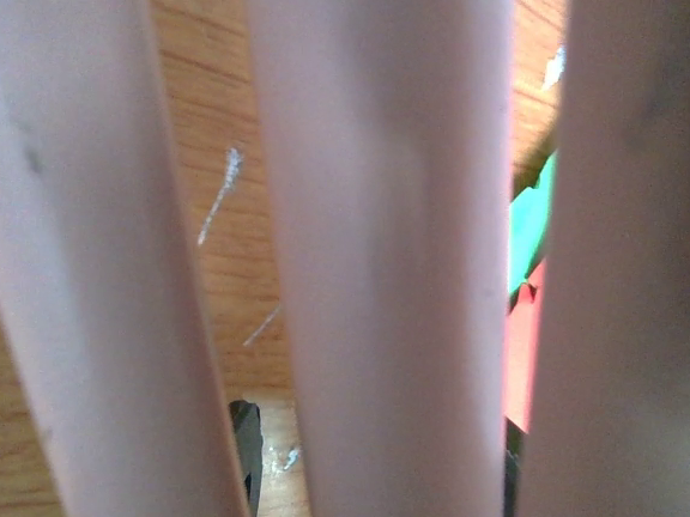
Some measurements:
Depth to point 194,2, please.
0.081 meters
How much farther into the scene does point 526,147 lie than point 235,339?
0.031 meters
Which has more distance from the camera: point 177,101 or point 543,104?
point 543,104
